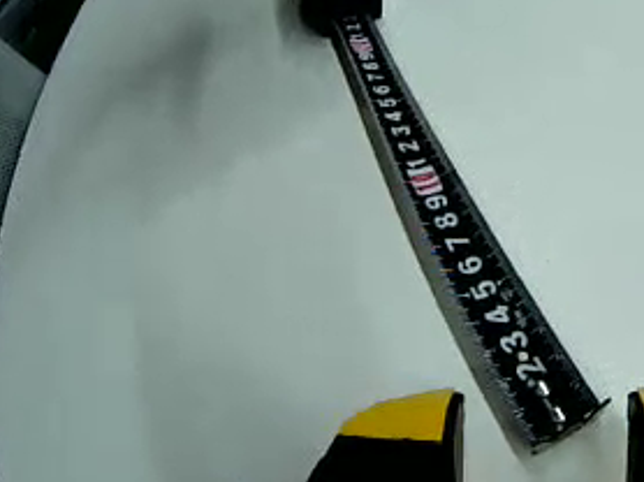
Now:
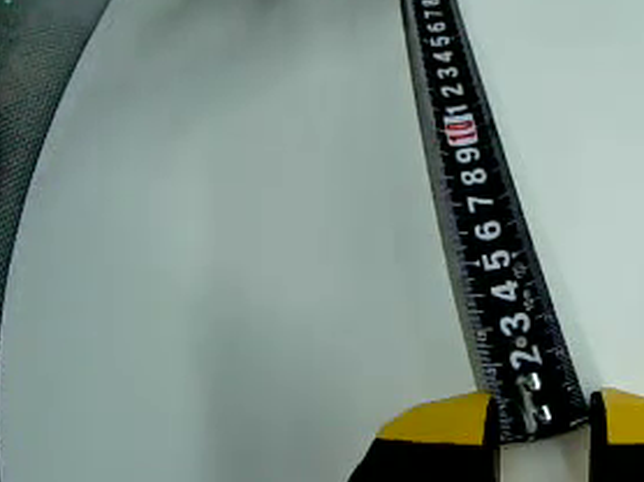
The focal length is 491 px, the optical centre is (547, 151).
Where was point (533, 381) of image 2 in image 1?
[542, 388]
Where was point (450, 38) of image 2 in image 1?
[397, 100]
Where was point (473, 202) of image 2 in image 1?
[451, 243]
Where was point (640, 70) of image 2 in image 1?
[575, 98]
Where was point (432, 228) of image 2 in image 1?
[414, 270]
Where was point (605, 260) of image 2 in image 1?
[578, 272]
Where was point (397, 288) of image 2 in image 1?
[392, 330]
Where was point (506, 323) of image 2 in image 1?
[505, 342]
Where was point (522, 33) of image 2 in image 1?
[460, 79]
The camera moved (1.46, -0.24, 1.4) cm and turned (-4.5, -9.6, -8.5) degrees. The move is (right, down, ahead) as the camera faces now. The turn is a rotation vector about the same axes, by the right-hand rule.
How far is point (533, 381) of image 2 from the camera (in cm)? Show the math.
In image 1: (542, 388)
Lens distortion: too large to triangulate
Estimated depth: about 11.1 cm
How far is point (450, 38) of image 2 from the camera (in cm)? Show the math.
In image 1: (397, 100)
Lens distortion: too large to triangulate
Estimated depth: about 19.7 cm
